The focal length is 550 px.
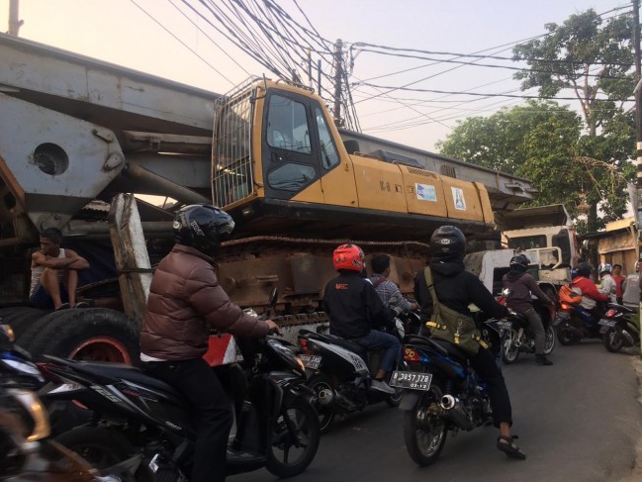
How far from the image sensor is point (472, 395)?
14.9 ft

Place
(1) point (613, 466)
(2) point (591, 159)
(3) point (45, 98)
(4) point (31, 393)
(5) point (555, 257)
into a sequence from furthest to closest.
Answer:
(2) point (591, 159)
(5) point (555, 257)
(3) point (45, 98)
(1) point (613, 466)
(4) point (31, 393)

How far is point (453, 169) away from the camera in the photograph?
38.1ft

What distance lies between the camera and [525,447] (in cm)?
458

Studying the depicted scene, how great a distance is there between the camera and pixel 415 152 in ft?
34.9

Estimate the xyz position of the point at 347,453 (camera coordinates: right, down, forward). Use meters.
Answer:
(0.23, 1.80, 4.66)

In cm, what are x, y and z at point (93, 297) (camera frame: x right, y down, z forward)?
(-260, 65, 631)

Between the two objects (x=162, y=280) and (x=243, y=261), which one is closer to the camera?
(x=162, y=280)

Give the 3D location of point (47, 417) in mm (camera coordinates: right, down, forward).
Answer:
(-1160, 748, 2343)

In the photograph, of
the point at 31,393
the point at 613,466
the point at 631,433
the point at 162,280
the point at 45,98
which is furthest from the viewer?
the point at 45,98

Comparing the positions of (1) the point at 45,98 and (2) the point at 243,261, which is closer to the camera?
(1) the point at 45,98

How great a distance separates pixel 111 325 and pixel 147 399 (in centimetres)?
218

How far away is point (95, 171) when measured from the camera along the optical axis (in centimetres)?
591

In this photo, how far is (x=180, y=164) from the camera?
742cm

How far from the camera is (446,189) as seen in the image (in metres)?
9.94

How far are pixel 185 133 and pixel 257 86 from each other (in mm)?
1249

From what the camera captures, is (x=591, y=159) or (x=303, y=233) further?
(x=591, y=159)

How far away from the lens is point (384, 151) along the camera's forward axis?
9274mm

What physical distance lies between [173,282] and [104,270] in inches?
189

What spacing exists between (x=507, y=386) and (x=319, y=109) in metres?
4.38

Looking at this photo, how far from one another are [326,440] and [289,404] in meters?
1.42

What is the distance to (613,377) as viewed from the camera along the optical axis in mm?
7250

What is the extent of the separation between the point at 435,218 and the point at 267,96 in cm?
389
